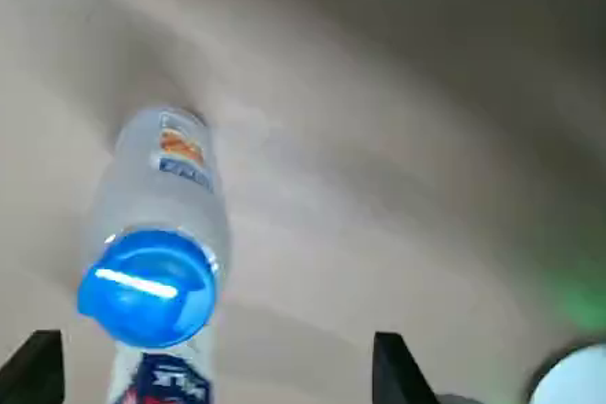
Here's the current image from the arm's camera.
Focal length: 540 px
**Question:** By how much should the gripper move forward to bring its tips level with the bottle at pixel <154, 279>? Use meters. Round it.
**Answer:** 0.10 m.

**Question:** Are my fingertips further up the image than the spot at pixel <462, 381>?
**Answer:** Yes.

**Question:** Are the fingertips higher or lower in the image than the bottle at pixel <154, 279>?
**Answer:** Lower.

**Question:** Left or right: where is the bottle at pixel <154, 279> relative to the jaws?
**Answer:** Left.

